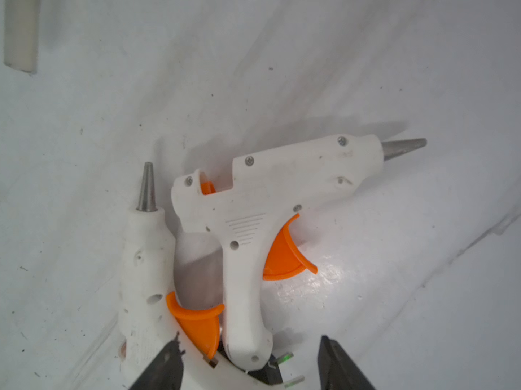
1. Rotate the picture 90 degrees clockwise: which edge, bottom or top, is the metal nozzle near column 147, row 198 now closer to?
Top.
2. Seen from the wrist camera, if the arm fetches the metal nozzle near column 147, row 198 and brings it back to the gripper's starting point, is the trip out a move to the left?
Yes.
